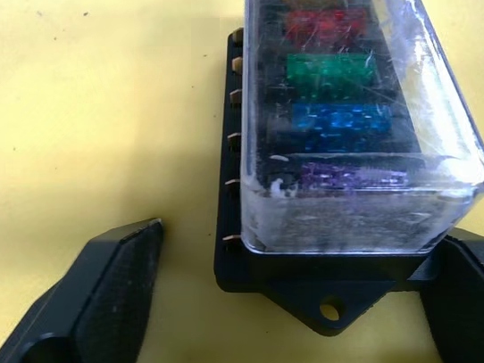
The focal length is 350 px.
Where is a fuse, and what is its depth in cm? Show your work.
Pixel: (324, 28)
Opposite edges: (286, 31), (364, 28)
Size in the image = sqrt((364 - 286)**2 + (31 - 28)**2) = 78 px
Actual size ~ 1.8 cm
Depth = focal length * actual size / size in the image = 350 * 1.8 / 78 = 8.1 cm
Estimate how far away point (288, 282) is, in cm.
7.9
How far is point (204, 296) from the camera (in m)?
0.093
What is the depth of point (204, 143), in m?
0.115
